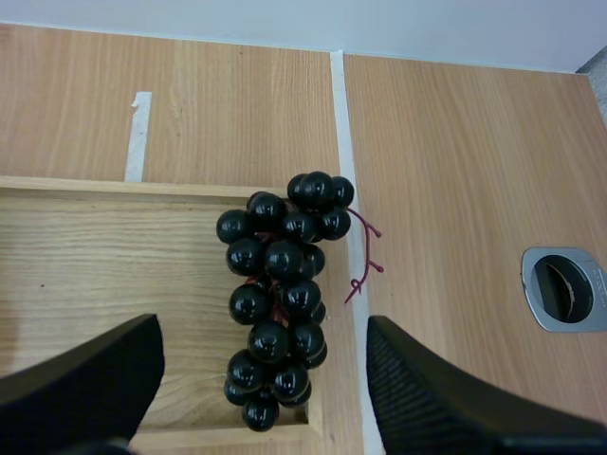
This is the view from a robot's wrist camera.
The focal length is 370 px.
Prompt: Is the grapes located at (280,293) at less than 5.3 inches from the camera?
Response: no

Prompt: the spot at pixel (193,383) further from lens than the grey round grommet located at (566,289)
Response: no

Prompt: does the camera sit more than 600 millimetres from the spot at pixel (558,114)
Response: no

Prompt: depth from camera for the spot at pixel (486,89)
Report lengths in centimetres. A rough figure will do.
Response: approx. 36 centimetres

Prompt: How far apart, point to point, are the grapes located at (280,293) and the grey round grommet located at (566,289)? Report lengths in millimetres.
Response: approx. 253 millimetres

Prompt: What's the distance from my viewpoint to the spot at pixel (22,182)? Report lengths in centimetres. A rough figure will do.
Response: approx. 23 centimetres

